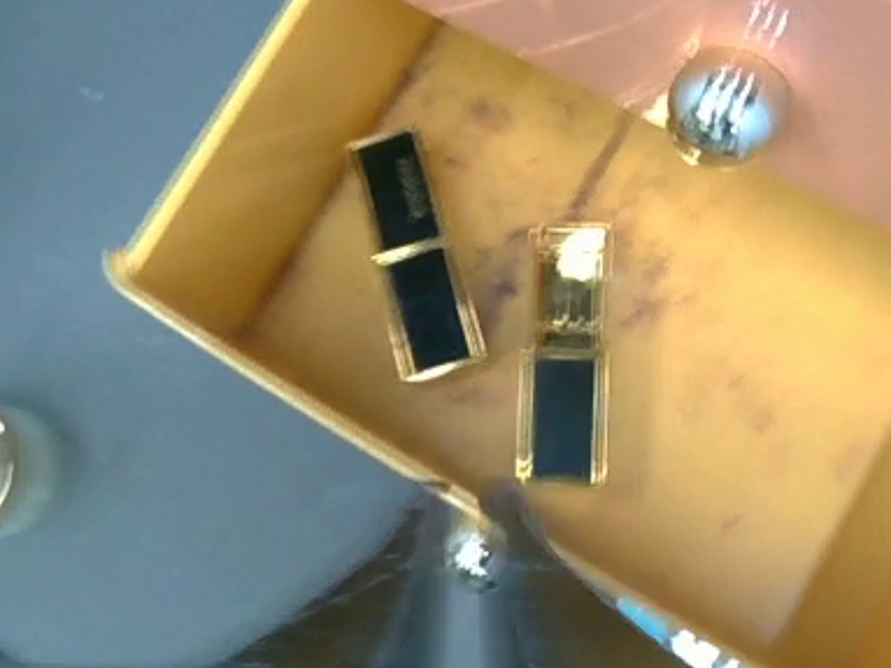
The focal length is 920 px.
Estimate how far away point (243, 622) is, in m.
0.377
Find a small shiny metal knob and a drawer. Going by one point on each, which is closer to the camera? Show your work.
Small shiny metal knob: pixel (729, 96), depth ≈ 17.1 cm
Drawer: pixel (868, 441), depth ≈ 27.1 cm
Depths: 17.1 < 27.1
Closer to the camera: small shiny metal knob
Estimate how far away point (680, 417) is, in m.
0.278
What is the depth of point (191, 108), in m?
0.409
